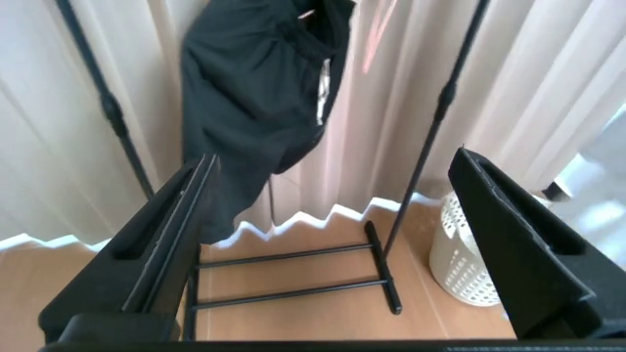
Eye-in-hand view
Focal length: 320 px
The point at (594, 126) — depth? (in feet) Relative to the camera, the point at (594, 126) sits at a depth of 4.2 feet.
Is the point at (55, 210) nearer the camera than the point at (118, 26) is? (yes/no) no
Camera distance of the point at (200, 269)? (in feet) The distance between the lens and the point at (200, 269) is 4.1 feet.
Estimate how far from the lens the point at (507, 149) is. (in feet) The z-distance from the camera to the point at (507, 149) is 4.3 feet.
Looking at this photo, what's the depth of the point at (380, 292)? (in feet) The range from the camera to the point at (380, 292) is 4.1 feet.
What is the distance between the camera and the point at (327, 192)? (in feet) Seen from the camera, the point at (327, 192) lies at a depth of 4.3 feet.
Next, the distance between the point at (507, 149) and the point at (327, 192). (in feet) distance from the point at (507, 149) to the point at (327, 192) is roughly 2.5 feet
